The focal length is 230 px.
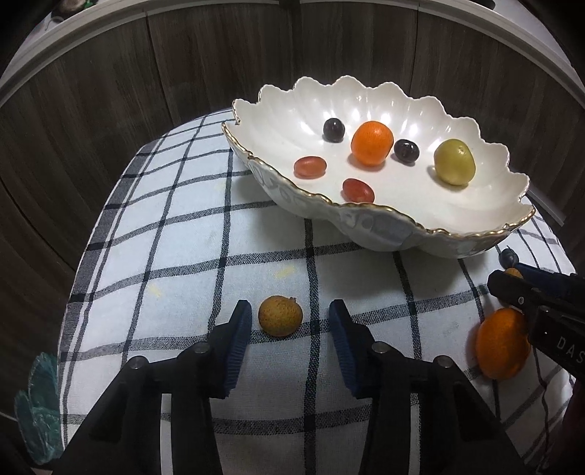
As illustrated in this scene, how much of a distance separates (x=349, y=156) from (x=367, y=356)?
0.648ft

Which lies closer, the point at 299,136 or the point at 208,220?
the point at 208,220

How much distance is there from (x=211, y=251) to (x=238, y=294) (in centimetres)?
4.2

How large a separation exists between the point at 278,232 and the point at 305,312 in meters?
0.065

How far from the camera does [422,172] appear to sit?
199mm

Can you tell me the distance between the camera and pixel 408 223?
0.253ft

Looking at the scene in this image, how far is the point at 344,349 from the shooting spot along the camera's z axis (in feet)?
0.285

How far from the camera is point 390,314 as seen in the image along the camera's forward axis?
122 millimetres

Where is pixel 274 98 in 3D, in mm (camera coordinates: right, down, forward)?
(-17, -168, 211)

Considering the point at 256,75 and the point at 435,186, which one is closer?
the point at 435,186

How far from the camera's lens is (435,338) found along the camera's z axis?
10.8 cm

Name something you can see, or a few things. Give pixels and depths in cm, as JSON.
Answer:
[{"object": "checked cloth", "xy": [183, 256], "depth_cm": 15.3}, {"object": "speckled yellow fruit", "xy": [280, 316], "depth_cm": 10.8}]

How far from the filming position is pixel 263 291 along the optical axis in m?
0.136

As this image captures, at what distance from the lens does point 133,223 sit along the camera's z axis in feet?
0.577

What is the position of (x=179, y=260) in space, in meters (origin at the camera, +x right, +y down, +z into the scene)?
(-0.080, 0.009, 0.151)

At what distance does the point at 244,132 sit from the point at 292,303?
0.135 m

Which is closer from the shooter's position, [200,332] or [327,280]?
[200,332]

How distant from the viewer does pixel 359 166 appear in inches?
8.01
